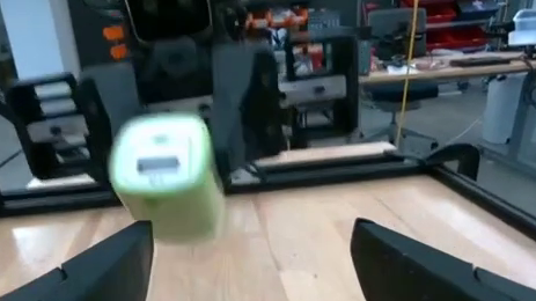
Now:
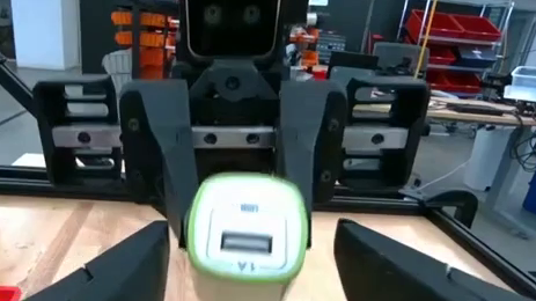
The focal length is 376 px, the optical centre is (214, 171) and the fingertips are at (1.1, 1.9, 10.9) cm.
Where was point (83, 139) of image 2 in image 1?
[55, 132]
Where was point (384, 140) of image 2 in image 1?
[326, 91]
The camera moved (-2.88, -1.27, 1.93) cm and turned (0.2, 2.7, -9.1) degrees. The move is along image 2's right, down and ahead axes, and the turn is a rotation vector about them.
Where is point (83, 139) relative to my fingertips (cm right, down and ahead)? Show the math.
Same point in image 1: (55, 132)
Lens distortion: small
Corrected for the turn = (55, 132) rotated by (-0.2, -2.7, 9.1) degrees = (42, 106)
Disparity in x = 42 − 83 = -41 px
Pixels from centre = 42 − 214 = -172 px
Depth = (focal length × move right − pixels from centre × move ahead) ÷ disparity = (376 × (-2.88) − (-172) × 1.93) ÷ (-41) = (-1082.88 − (-331.96)) ÷ (-41) = -750.92 ÷ (-41) = 18.3 cm
Right of the camera = (x − centre x) × depth ÷ focal length = (83 − 214) × 18.3 ÷ 376 = -6.4 cm
Down from the camera = (y − centre y) × depth ÷ focal length = (139 − 171) × 18.3 ÷ 376 = -1.6 cm
Offset = (right, down, depth) − fingertips = (-6.4, -1.6, 18.3) − (1.1, 1.9, 10.9) = (-7.5, -3.5, 7.4) cm
Between the fingers? no
